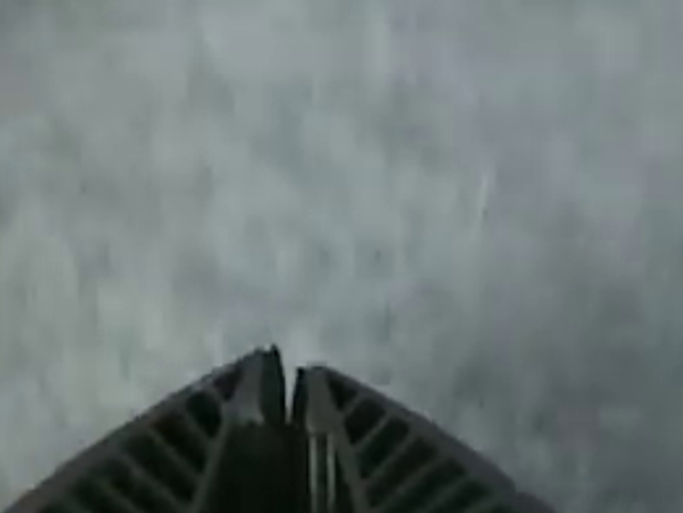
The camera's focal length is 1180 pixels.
Between the spot at pixel (618, 140) and the spot at pixel (126, 482), the one more in the foreground is the spot at pixel (126, 482).
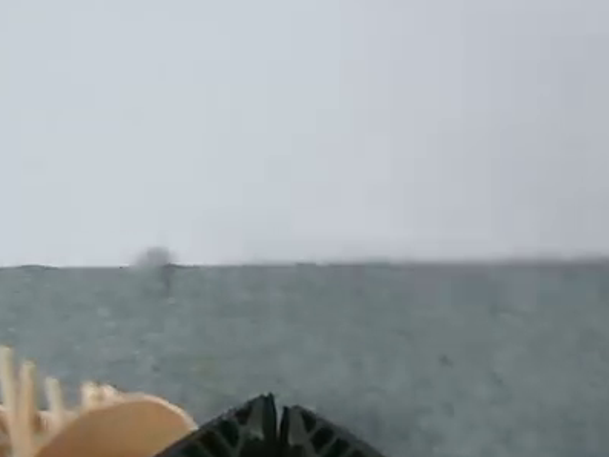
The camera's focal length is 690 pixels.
Between the spot at pixel (605, 453) and the spot at pixel (390, 275), the one more in the foreground is the spot at pixel (605, 453).
